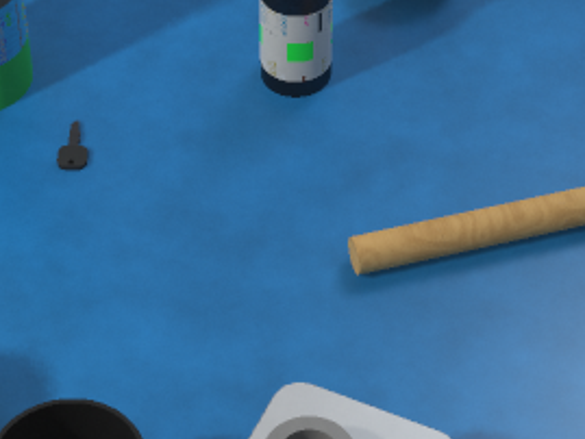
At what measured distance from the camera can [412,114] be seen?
55.56 inches

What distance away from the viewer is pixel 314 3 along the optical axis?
1361 mm

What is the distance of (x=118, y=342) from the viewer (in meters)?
1.278

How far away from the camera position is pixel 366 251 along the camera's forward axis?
4.255 feet

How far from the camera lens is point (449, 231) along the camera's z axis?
1.307 m

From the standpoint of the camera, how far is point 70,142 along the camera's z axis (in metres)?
1.388

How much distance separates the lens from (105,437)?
116.3 cm
